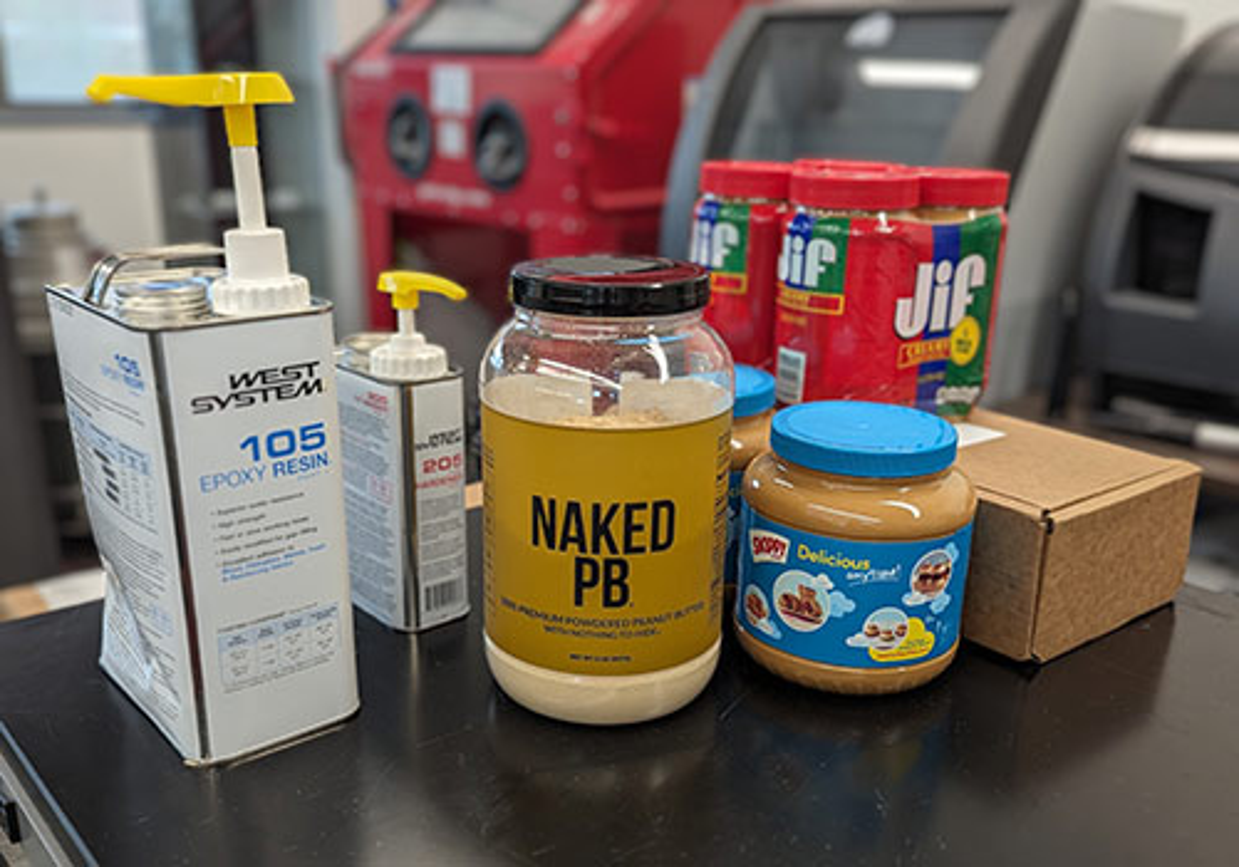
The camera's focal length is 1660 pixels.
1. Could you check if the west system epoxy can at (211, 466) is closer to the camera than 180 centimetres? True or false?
True
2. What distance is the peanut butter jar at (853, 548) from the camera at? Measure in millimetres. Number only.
857
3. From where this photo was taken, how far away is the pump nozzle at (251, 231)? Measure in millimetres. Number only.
800
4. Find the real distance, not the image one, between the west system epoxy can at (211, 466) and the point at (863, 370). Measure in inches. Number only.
16.2
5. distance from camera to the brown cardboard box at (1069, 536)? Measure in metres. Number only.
0.916
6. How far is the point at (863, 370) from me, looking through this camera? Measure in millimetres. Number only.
1008
